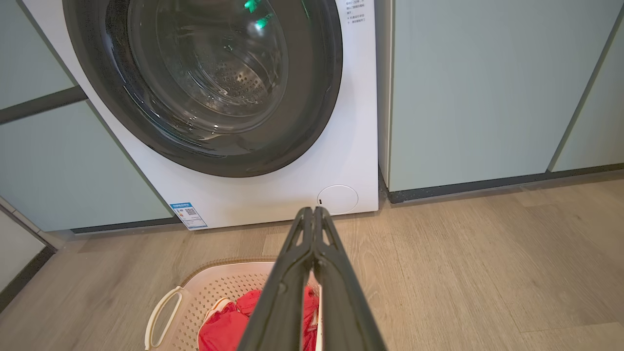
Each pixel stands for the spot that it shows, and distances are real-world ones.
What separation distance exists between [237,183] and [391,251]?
435mm

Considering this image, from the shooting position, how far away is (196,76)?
19.26 inches

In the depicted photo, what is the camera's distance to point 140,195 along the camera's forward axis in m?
0.691

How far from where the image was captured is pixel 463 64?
465 mm

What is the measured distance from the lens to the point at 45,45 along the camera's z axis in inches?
17.19

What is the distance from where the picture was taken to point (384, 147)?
0.595m

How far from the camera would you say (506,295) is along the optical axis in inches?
18.95

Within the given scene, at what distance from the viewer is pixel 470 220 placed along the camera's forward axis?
2.116ft

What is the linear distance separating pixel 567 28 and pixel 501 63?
132 mm

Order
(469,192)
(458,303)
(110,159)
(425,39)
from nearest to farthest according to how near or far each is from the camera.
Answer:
(425,39) < (458,303) < (110,159) < (469,192)

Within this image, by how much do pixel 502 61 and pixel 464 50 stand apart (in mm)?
89

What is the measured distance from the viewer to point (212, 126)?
54.2cm

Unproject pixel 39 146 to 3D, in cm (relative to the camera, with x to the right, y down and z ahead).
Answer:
(-70.2, -6.9, 59.0)

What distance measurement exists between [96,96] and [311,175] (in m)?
0.498

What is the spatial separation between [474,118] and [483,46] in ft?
0.502

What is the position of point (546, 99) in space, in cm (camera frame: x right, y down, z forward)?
(52.2, -16.3, 50.8)

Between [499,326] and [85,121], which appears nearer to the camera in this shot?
[499,326]

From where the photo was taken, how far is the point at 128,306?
62.5 centimetres

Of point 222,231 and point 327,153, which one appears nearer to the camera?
point 327,153

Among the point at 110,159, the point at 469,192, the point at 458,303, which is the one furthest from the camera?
the point at 469,192

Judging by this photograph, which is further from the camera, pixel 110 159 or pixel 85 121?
pixel 110 159

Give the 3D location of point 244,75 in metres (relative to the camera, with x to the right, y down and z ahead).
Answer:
(-0.133, -0.197, 0.484)

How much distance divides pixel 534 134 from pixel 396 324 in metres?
0.547
